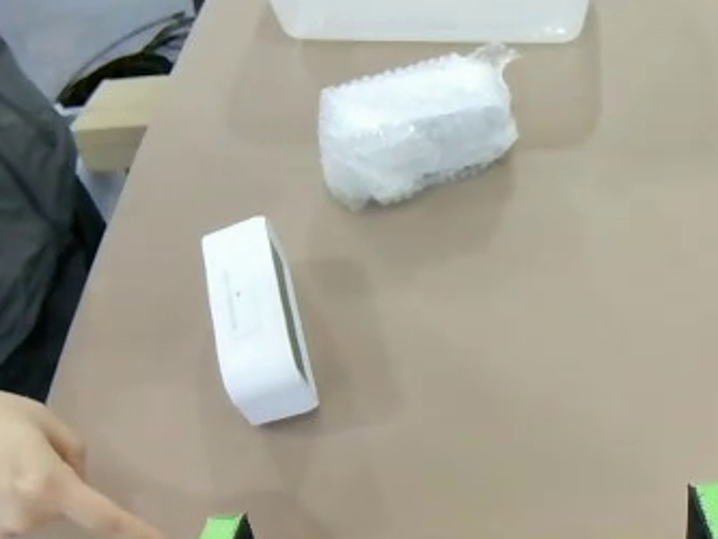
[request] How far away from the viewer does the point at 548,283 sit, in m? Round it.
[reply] 0.57 metres.
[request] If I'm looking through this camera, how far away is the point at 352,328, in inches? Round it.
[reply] 22 inches.
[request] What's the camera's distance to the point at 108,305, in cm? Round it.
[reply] 62 centimetres.
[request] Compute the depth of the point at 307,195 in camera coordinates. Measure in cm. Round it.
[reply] 65 centimetres.
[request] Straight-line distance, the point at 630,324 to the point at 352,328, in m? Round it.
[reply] 0.20 metres.
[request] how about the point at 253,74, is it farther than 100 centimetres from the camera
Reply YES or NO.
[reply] NO.
